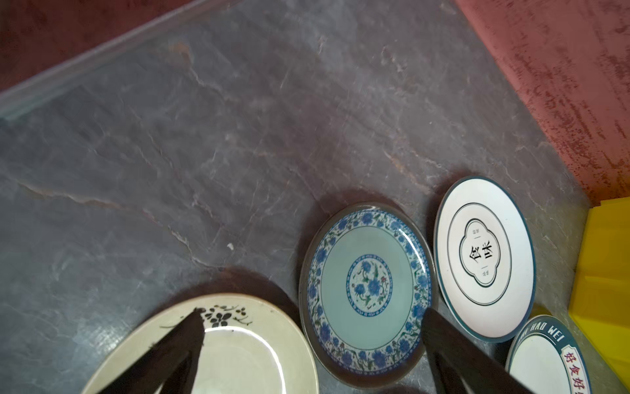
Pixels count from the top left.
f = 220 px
Should the pale plate @ x=257, y=356 go down or up in the frame in order to reach the teal-banded plate @ x=366, y=278?
up
Left or right: which lateral move takes the gripper away from the teal-banded plate @ x=366, y=278?
left
Answer right or left: where is the pale plate @ x=257, y=356 relative to the teal-banded plate @ x=366, y=278 in the photo?
left
